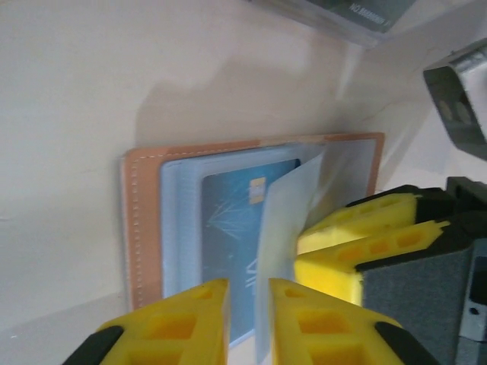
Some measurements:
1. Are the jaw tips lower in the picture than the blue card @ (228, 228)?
Yes
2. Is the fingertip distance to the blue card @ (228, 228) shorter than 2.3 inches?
Yes
